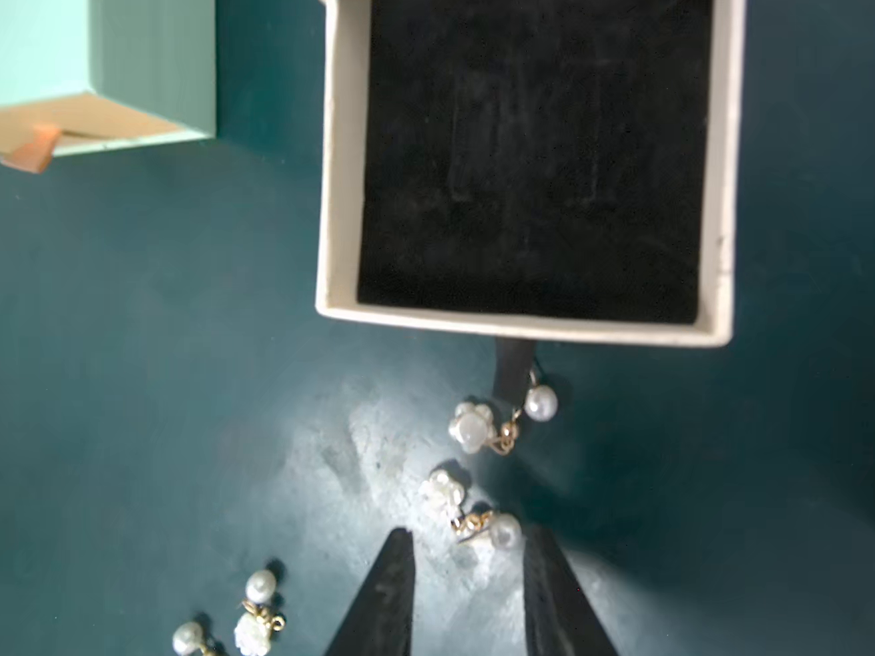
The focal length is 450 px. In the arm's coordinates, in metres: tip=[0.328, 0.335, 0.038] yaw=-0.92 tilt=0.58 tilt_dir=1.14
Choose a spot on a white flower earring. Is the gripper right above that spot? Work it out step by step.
White flower earring: pixel (261, 622)
Spot straight below the gripper: (480, 514)
Gap right in the image ~ -0.067 m
Gap up in the image ~ -0.037 m
Image right, in the arm's axes = (cos(yaw), sin(yaw)) = (cos(-0.92), sin(-0.92)) = (0.606, -0.796)
Image up, in the arm's axes = (-sin(yaw), cos(yaw)) = (0.796, 0.606)
Move = gap right * image right + gap up * image up = -0.067 * (0.606, -0.796) + (-0.037) * (0.796, 0.606) = (-0.070, 0.031) m
Target = tip + move = (0.328, 0.335) + (-0.070, 0.031) = (0.258, 0.366) m
Length of the move = sqrt((-0.070)**2 + 0.031**2) = 0.077 m
Lined up (within 0.02 m)? 0.077 >= 0.02, so no
